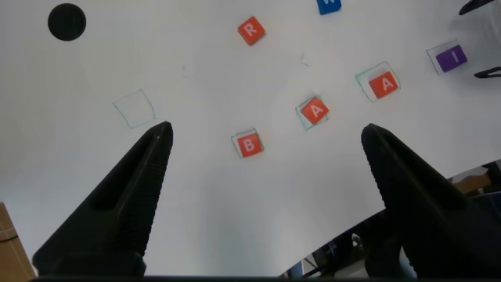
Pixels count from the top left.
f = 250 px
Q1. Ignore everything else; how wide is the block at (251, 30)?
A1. I'd estimate 1.2 in.

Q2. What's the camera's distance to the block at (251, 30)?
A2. Roughly 15.0 in.

